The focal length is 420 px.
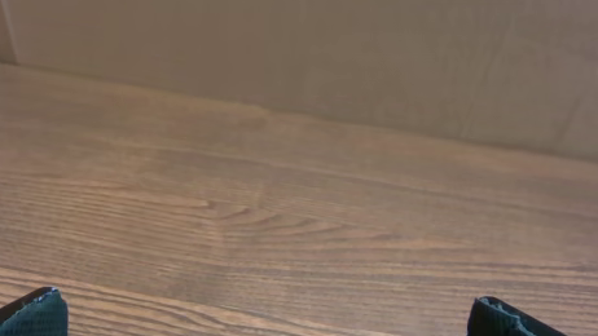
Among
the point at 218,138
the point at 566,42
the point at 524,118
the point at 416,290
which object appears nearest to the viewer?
the point at 416,290

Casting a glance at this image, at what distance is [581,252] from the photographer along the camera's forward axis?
1.434ft

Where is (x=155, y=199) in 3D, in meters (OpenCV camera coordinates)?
(-0.135, 0.030, 0.387)

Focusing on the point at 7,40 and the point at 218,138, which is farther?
the point at 7,40

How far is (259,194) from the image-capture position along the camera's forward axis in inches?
16.76

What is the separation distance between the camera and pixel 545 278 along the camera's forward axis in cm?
39.2

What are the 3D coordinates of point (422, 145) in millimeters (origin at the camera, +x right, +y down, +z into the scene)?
(170, -32, 593)

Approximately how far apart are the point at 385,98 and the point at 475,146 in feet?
0.486

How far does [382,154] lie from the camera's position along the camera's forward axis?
1.800ft

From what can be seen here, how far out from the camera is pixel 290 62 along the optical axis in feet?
1.901

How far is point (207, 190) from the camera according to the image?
41.4cm

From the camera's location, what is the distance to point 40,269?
0.963 ft

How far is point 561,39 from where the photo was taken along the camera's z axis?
550mm

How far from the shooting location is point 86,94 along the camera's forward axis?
55.3 cm

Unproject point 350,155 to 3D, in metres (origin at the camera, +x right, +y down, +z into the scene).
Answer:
(0.063, -0.015, 0.530)

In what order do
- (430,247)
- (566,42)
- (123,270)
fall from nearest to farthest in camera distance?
(123,270), (430,247), (566,42)

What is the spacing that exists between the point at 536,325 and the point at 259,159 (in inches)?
16.42

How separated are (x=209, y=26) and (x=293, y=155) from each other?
0.214m

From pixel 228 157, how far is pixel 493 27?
37.1 cm

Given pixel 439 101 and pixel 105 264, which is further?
pixel 439 101

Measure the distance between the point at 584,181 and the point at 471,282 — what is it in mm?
325

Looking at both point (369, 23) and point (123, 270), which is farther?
point (369, 23)

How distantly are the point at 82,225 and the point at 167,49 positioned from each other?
0.318 metres
